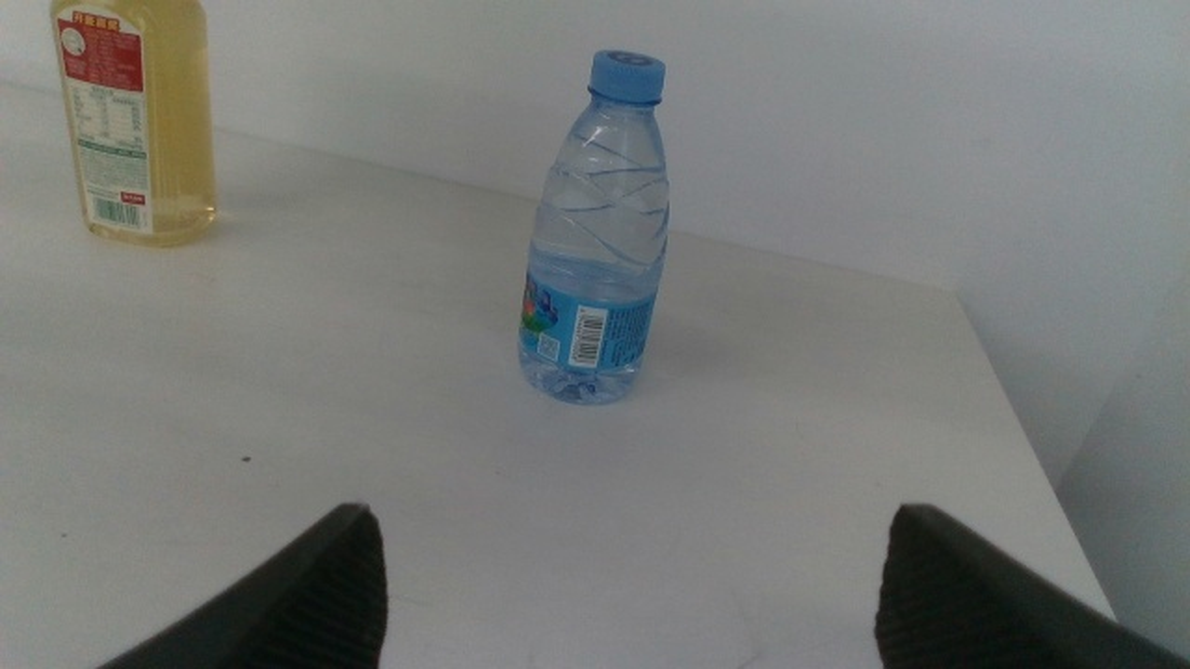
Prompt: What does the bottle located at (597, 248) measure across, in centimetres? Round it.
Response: Maybe 6 cm.

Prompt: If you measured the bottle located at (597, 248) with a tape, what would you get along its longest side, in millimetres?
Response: Maybe 166 mm.

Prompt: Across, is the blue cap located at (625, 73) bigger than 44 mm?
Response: No

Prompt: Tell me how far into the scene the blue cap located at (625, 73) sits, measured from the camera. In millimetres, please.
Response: It's 351 mm away.

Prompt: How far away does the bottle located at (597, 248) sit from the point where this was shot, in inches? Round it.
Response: Around 15 in.

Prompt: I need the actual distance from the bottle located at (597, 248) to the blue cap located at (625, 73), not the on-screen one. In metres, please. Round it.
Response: Roughly 0.08 m in a straight line.

